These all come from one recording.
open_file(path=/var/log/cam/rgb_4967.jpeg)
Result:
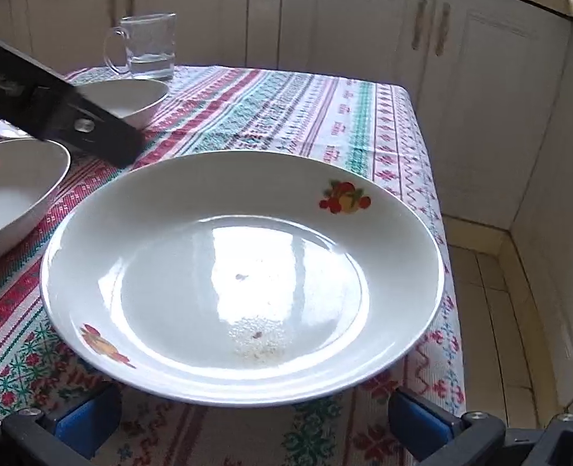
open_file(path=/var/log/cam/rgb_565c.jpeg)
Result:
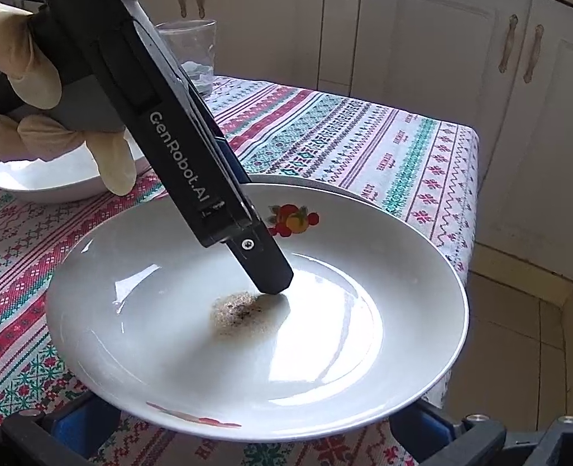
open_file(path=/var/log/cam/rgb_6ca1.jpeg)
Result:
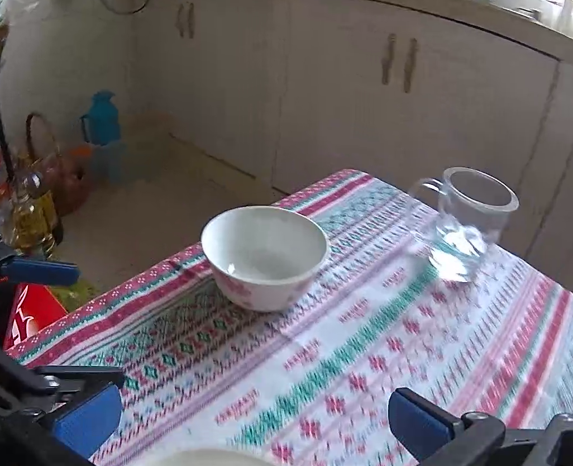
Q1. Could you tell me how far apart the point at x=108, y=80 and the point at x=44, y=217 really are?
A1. Somewhere around 78.8 centimetres.

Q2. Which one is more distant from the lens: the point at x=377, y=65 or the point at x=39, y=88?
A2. It's the point at x=39, y=88.

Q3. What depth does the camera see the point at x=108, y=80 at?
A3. The depth is 158.9 centimetres.

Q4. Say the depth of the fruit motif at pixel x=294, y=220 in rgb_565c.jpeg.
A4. 22.0 centimetres from the camera.

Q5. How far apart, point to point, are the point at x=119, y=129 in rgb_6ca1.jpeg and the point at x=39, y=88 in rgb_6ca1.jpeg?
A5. approx 39.0 centimetres

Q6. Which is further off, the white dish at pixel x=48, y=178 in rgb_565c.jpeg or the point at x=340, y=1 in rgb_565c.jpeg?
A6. It's the point at x=340, y=1 in rgb_565c.jpeg.

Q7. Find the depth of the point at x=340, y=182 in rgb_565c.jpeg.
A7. It's 34.8 centimetres away.

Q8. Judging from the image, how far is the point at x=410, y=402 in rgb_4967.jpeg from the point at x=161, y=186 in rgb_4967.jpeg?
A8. Best guess: 18.6 centimetres.

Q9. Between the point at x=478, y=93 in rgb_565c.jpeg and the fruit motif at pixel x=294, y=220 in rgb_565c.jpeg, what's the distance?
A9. Around 85.6 centimetres, point to point.

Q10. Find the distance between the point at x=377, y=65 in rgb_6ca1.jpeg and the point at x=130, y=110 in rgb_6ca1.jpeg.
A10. About 118.4 centimetres, straight-line.

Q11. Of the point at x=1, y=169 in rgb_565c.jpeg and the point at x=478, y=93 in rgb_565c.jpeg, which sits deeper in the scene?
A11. The more distant is the point at x=478, y=93 in rgb_565c.jpeg.

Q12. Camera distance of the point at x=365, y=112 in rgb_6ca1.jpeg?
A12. That's 108.6 centimetres.

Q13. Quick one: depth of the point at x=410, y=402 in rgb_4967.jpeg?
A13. Close to 11.1 centimetres.

